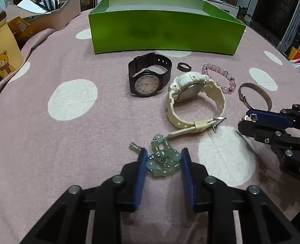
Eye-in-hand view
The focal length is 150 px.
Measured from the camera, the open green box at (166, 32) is 20 centimeters away.
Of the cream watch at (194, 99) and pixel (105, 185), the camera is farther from the cream watch at (194, 99).
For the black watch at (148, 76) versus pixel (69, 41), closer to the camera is the black watch at (148, 76).
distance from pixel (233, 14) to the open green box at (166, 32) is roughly 238 centimeters
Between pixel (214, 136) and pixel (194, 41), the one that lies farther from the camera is pixel (194, 41).
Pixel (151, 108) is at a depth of 16 centimeters.
